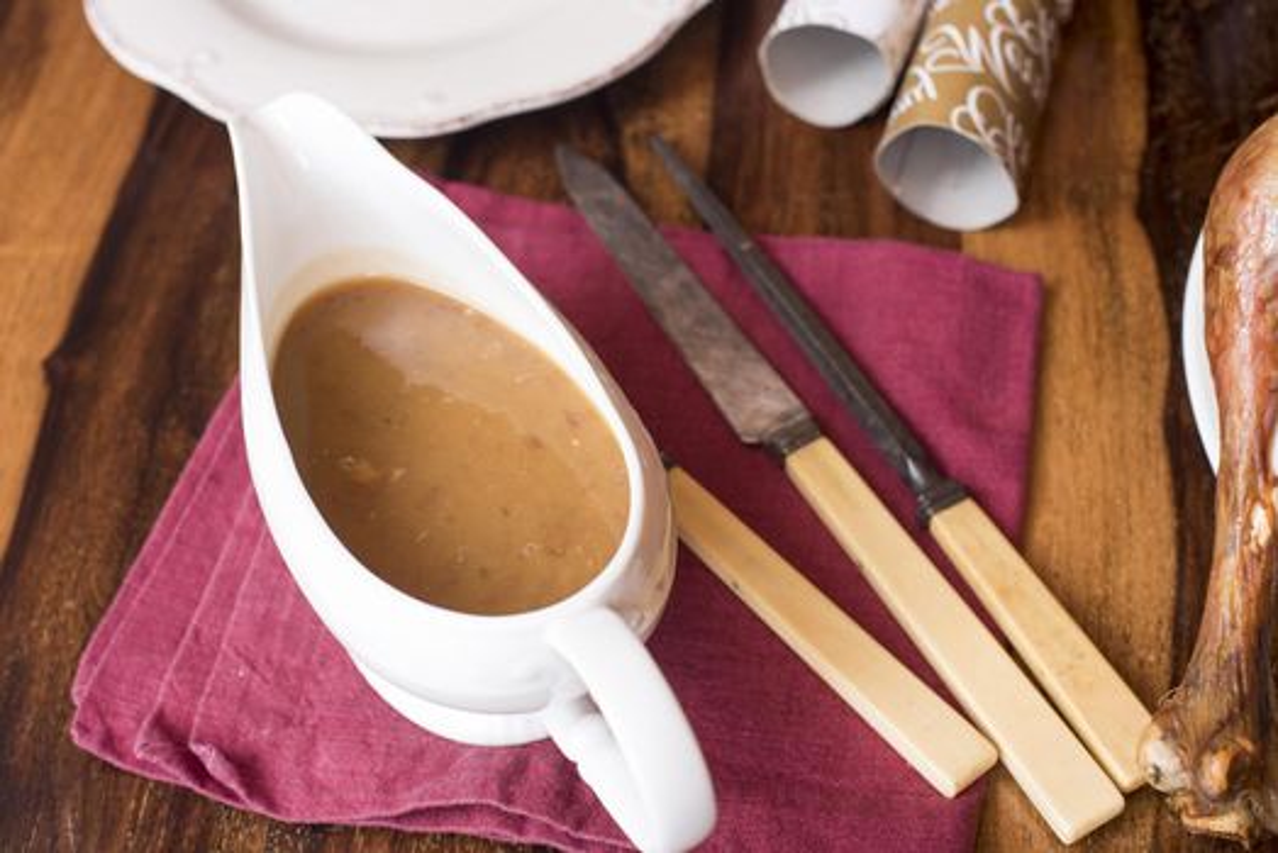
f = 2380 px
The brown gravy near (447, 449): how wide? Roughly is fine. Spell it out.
Seven centimetres
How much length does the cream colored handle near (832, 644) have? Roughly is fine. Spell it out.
Ten centimetres
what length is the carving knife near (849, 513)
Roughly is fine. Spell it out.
Twenty-two centimetres
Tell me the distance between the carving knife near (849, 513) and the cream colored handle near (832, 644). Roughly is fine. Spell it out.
Four centimetres
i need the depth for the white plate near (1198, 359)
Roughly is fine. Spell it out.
Sixty-three centimetres
